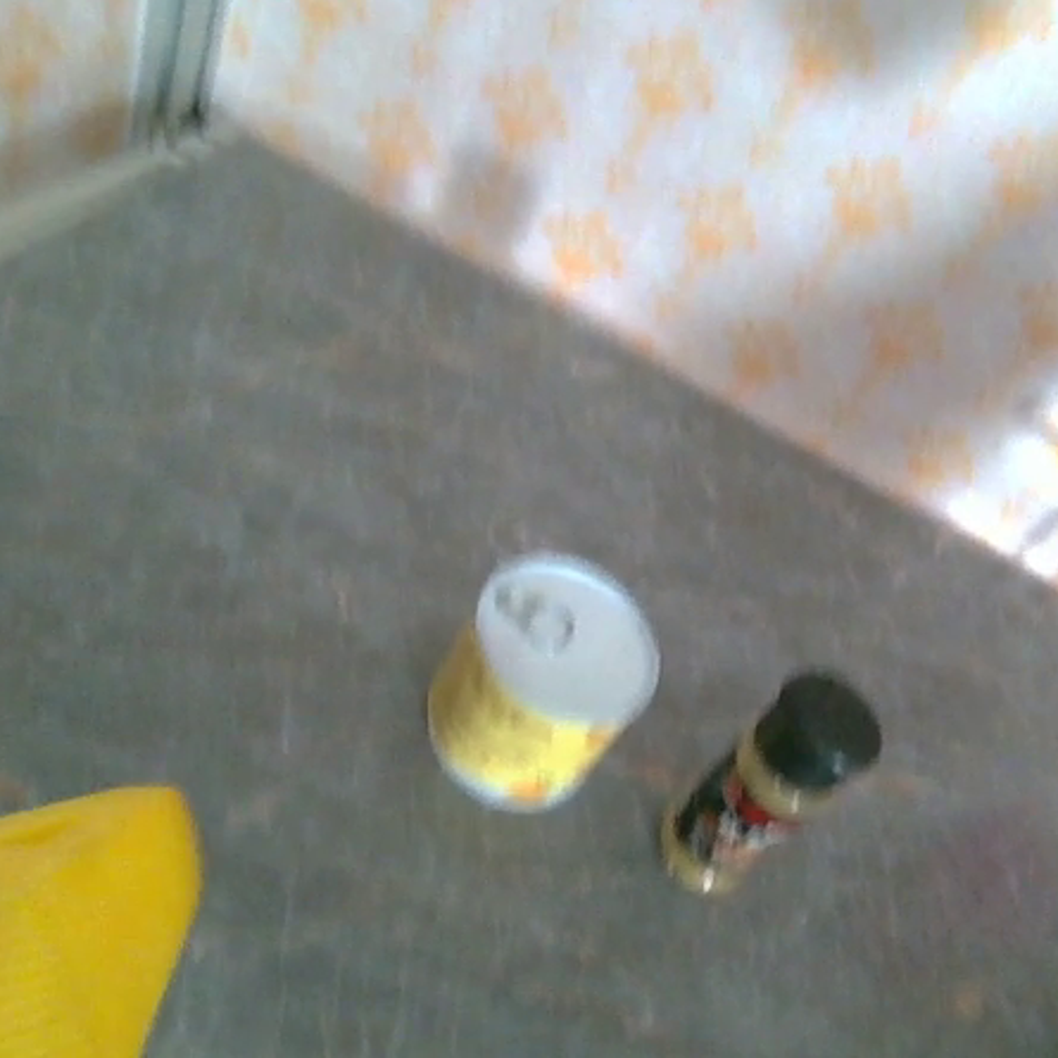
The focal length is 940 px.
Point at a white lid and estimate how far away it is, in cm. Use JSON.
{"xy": [564, 640], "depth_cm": 35.3}
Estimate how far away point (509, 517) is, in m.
0.48
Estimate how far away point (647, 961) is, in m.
0.35
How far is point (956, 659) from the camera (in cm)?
56.4
